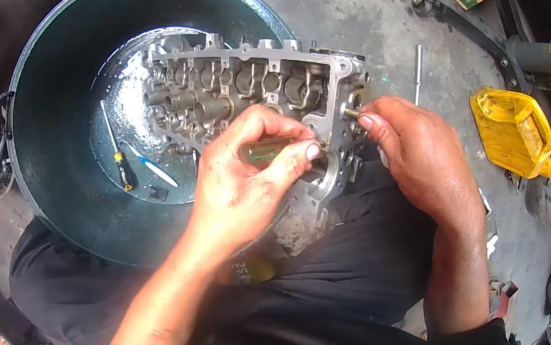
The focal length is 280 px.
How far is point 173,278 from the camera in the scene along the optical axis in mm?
212

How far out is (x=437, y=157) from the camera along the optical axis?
0.194 meters

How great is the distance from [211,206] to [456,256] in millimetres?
226

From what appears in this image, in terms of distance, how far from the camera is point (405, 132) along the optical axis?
20.9 centimetres

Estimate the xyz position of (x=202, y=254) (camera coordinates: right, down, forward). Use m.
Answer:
(-0.057, 0.064, 0.204)

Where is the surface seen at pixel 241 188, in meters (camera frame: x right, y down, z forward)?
(-0.024, 0.012, 0.197)

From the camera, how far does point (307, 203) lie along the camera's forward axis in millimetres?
300

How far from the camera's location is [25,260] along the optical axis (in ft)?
0.901

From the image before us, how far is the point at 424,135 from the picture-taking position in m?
0.198

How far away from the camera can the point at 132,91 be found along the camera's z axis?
587mm

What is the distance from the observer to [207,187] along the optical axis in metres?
0.197

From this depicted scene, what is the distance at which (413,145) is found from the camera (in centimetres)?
20.2

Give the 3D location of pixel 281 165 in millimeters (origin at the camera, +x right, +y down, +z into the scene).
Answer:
(4, -5, 207)

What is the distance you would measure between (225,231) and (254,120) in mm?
86
